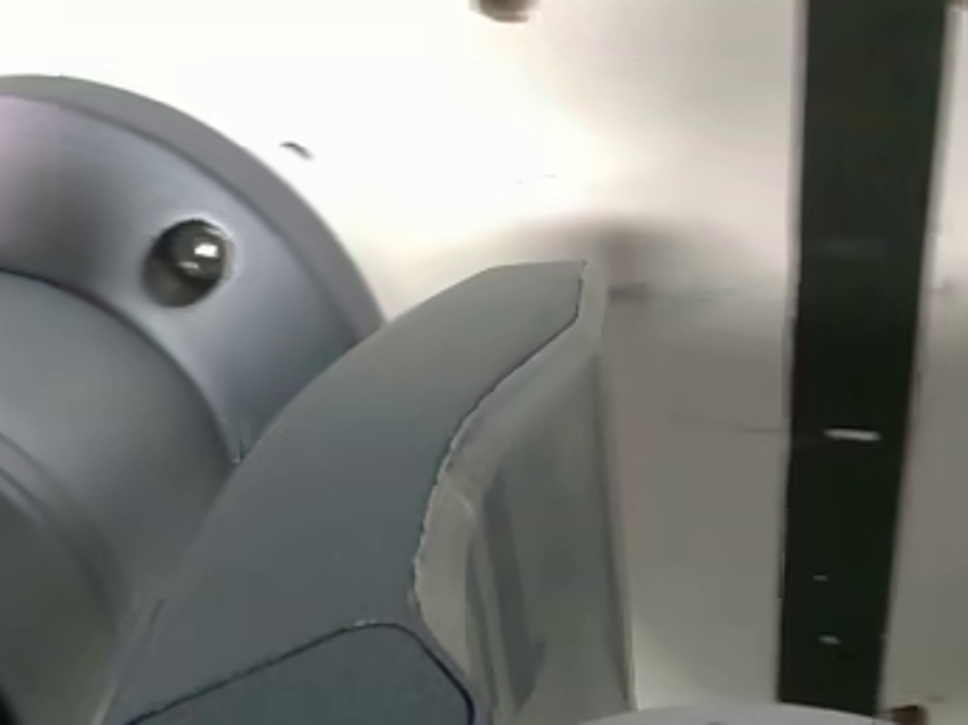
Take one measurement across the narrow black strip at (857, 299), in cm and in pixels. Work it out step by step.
True size ≈ 1.8 cm
Edge pixels: (798, 294), (918, 305)
Size in pixels = √((918 − 798)² + (305 − 294)²) = 121 px
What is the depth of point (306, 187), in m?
0.171
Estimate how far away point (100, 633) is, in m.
0.142
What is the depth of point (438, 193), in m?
0.169
